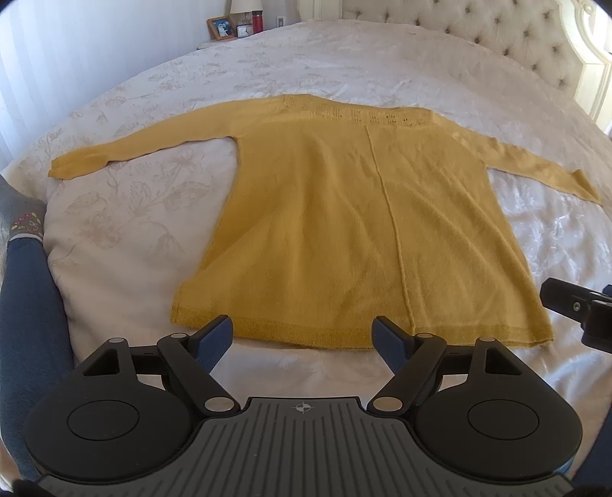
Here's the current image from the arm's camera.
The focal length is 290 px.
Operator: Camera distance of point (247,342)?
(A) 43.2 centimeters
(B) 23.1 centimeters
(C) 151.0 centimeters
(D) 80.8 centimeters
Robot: (B)
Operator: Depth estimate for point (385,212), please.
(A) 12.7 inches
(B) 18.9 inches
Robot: (A)
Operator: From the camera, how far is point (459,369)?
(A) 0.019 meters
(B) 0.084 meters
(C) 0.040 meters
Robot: (B)
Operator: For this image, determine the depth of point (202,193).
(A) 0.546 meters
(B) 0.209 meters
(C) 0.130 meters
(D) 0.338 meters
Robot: (D)
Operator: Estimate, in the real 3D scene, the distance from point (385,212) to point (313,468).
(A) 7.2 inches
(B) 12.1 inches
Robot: (B)
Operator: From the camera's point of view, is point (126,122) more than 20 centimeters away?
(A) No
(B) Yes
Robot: (B)
